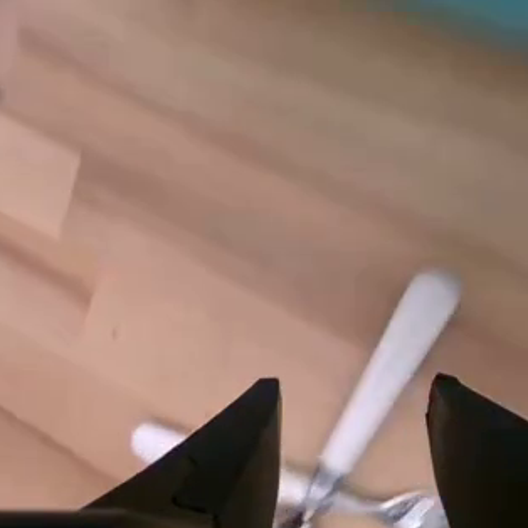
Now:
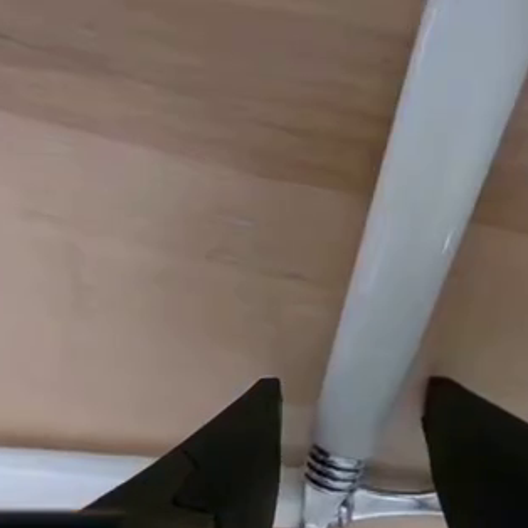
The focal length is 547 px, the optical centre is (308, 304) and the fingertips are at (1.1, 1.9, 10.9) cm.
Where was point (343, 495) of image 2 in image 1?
[329, 494]
